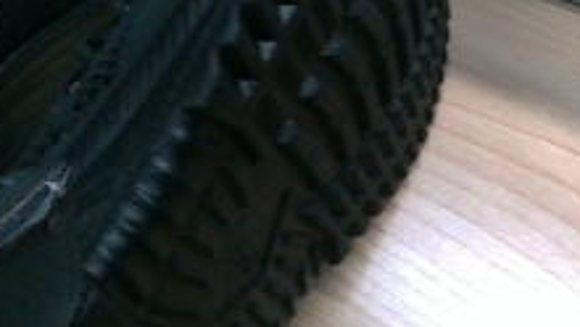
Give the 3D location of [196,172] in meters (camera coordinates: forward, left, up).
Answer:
(0.121, 0.019, -0.002)

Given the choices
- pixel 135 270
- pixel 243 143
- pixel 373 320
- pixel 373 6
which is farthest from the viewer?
pixel 373 320

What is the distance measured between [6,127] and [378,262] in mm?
142

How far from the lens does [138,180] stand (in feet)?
0.367

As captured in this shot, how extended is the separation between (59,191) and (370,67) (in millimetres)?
98

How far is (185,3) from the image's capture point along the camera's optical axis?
0.129 metres

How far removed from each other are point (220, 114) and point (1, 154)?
0.128 m

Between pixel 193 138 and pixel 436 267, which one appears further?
pixel 436 267

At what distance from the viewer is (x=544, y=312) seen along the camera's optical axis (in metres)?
0.169

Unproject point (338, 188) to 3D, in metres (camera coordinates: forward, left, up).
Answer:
(0.160, -0.014, -0.007)

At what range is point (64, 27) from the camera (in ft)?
0.744

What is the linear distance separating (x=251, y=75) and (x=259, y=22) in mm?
12

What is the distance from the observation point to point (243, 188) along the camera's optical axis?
0.429ft

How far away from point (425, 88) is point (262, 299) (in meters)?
0.090

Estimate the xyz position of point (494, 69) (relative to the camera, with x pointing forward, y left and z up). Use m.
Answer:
(0.216, -0.078, 0.036)

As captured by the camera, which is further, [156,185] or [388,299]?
[388,299]

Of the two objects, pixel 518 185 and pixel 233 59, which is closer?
pixel 233 59

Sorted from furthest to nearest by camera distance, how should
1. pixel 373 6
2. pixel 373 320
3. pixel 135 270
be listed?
pixel 373 320 > pixel 373 6 > pixel 135 270

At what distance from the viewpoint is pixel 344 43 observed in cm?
14.3

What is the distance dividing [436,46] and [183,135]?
0.107 m

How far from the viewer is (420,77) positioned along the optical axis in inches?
7.20

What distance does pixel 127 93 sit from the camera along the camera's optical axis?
123mm

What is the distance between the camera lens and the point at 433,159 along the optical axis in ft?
0.659
